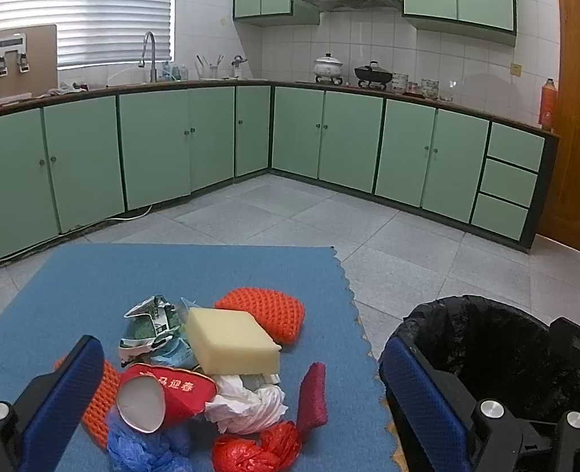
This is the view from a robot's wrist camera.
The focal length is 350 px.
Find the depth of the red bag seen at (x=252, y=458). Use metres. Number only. 0.25
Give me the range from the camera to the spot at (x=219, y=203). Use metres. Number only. 2.23
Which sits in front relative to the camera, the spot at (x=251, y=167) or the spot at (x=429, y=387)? spot at (x=429, y=387)
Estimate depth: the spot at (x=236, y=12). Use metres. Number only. 2.58
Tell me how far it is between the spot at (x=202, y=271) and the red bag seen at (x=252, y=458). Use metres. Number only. 0.37
